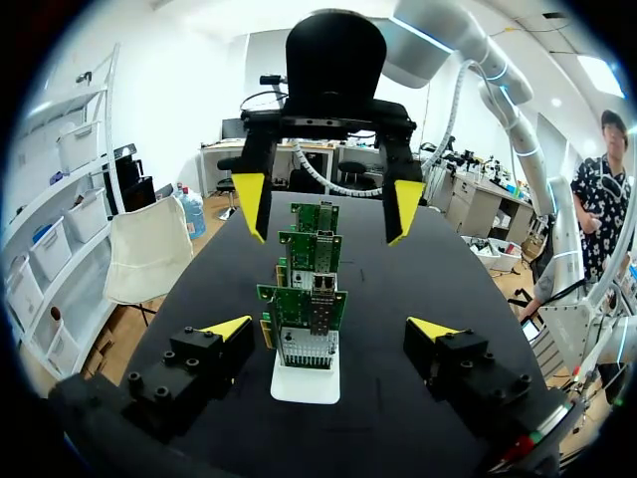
* **the spot at (381, 317) ↔ the metal network port at pixel (321, 313) distance:** 20.0 cm
* **the metal network port at pixel (321, 313) depth (from camera):** 14.1 cm
* **the spot at (205, 237) z-depth:** 175.9 cm
* **range delta the spot at (381, 317) minus the spot at (211, 338):** 24.1 cm
* **the spot at (328, 144) or the spot at (311, 341) farther away:** the spot at (328, 144)
* **the spot at (194, 247) observed depth:** 162.5 cm
* **the spot at (357, 142) observed depth:** 245.6 cm
